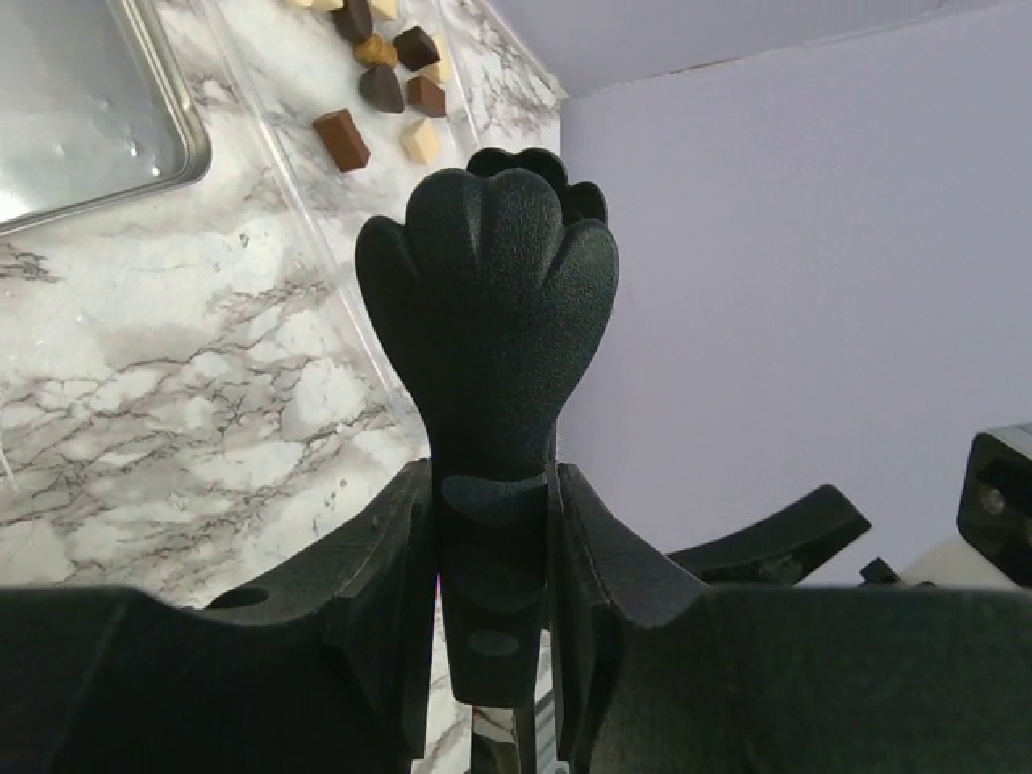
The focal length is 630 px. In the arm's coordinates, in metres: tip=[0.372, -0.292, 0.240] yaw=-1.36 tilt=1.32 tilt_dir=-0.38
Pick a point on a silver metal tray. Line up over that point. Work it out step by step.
Silver metal tray: pixel (102, 128)
Where the gripper would land: left of the picture
Gap right in the picture ~ 0.037 m
Gap up in the picture ~ 0.148 m
Picture right, in the arm's axes = (cos(yaw), sin(yaw)) = (cos(-1.36), sin(-1.36)) = (0.209, -0.978)
Picture up, in the arm's axes = (-sin(yaw), cos(yaw)) = (0.978, 0.209)
Move = gap right * picture right + gap up * picture up = 0.037 * (0.209, -0.978) + 0.148 * (0.978, 0.209) = (0.152, -0.005) m
Goal = tip + move = (0.372, -0.292) + (0.152, -0.005) = (0.524, -0.297) m
Distance to move = sqrt(0.152**2 + (-0.005)**2) = 0.152 m
Already lined up (within 0.02 m)? 0.152 >= 0.02, so no
